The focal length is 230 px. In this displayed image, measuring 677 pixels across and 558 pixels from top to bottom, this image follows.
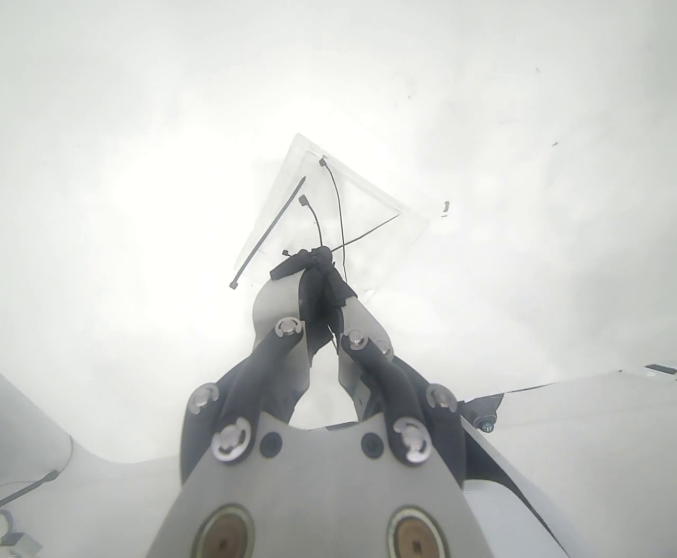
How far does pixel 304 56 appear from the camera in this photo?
14.8 cm

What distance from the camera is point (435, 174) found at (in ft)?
0.562

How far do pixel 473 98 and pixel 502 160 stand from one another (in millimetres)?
47

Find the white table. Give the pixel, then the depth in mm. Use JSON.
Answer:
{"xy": [133, 157], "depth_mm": 173}

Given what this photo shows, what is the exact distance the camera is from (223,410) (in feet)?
0.221

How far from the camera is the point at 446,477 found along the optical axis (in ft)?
0.176

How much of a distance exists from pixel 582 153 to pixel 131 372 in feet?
1.439

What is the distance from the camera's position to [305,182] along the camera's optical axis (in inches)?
6.91

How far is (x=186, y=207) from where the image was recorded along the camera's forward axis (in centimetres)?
18.5

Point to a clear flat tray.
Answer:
(370,193)

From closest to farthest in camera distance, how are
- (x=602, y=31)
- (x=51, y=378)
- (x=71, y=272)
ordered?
(x=602, y=31)
(x=71, y=272)
(x=51, y=378)

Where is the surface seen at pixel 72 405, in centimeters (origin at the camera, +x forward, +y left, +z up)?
(27.4, 29.4, -14.9)

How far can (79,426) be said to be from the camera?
0.288m

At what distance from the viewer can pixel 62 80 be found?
157 millimetres

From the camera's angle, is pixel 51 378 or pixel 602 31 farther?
pixel 51 378

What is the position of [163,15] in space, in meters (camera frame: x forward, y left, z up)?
(0.144, 0.099, 0.159)

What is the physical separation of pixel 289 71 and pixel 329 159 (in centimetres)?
5.7

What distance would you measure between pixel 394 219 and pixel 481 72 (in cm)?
10.1

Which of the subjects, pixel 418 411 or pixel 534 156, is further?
pixel 534 156
